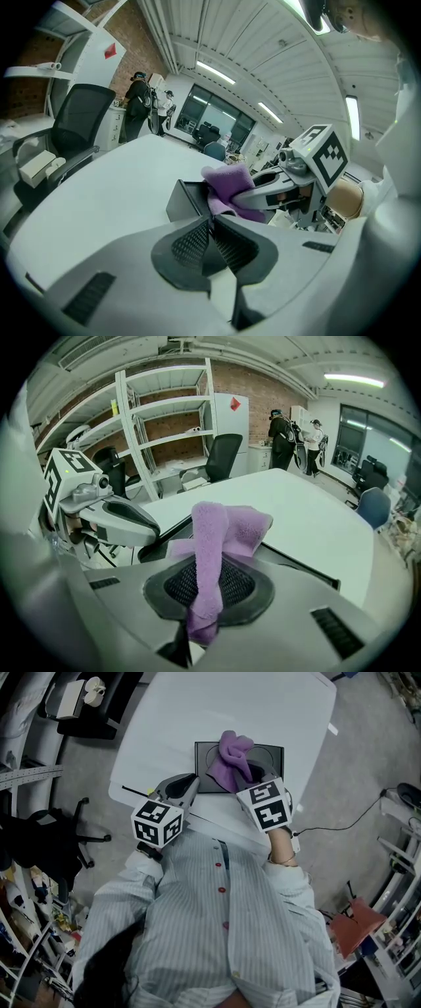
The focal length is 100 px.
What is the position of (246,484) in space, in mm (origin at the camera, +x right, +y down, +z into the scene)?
(149, -76, 408)

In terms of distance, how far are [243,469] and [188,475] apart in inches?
38.57

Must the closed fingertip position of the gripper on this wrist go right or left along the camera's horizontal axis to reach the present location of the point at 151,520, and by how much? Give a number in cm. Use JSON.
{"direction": "left", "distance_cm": 8.4}

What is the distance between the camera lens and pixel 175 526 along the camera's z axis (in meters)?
0.152

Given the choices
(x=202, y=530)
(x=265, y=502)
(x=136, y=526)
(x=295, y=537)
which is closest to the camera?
(x=202, y=530)

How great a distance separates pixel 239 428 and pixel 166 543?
161.4 centimetres

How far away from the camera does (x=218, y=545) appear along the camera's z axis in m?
0.077

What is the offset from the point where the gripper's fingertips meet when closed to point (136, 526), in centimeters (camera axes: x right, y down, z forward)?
(-8.8, -2.3, -0.3)

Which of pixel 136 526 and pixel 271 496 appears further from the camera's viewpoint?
pixel 271 496

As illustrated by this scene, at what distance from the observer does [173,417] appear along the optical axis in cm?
128.6

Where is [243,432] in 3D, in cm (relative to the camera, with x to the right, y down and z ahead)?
(46.6, -103.5, 124.6)

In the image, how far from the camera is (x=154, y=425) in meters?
1.253

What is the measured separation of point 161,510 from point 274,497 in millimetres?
406

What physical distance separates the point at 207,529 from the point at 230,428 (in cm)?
152.4

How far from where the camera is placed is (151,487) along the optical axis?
3.984ft

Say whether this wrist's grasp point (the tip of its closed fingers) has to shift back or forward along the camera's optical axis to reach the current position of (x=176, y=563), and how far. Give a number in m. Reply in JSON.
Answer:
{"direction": "back", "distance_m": 0.033}

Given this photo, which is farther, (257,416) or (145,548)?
(257,416)

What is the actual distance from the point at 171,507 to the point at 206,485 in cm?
17.3

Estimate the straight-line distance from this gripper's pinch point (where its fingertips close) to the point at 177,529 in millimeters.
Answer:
69

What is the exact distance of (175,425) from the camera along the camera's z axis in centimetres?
137.7

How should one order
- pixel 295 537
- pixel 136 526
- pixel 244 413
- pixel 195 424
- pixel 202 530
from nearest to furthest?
pixel 202 530, pixel 136 526, pixel 295 537, pixel 244 413, pixel 195 424

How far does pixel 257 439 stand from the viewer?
1.999 metres

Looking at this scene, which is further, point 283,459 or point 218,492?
point 283,459

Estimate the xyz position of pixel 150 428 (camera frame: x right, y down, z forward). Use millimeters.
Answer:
(-1017, -1237, 1249)

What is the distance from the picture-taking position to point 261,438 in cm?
198.6

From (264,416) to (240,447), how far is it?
4.590 ft

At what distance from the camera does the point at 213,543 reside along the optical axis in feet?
0.252
